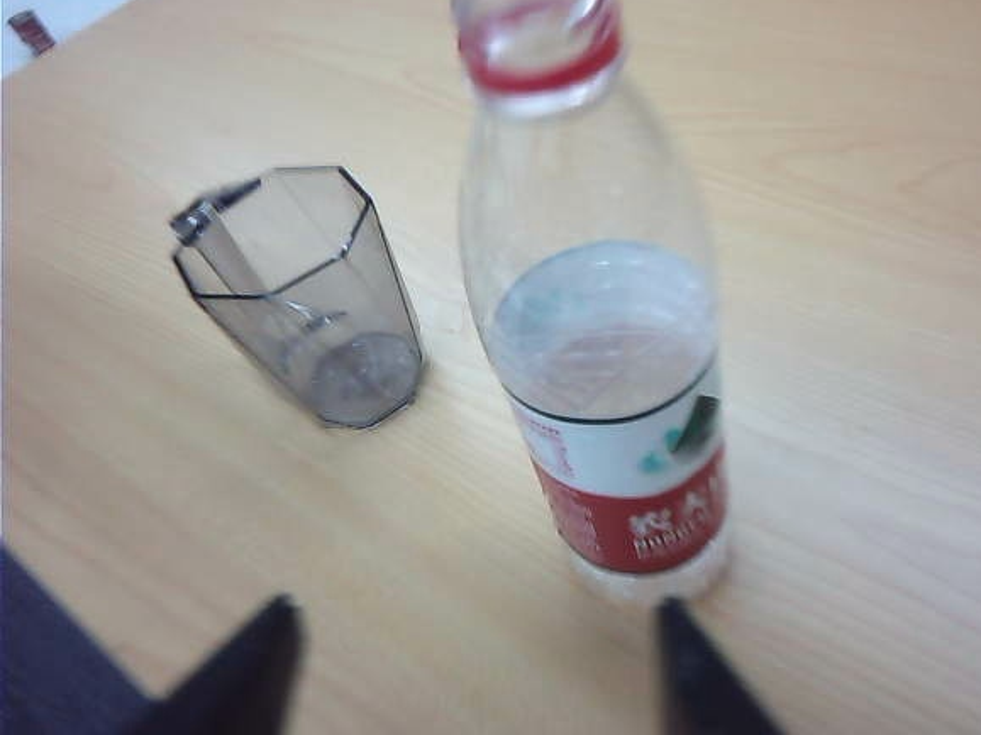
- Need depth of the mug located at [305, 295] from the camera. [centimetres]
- The camera is 29.1 cm from the mug located at [305, 295].
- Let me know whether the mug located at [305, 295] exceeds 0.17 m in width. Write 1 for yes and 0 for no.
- 0
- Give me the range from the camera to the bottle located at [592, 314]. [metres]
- I'd say 0.170 m.
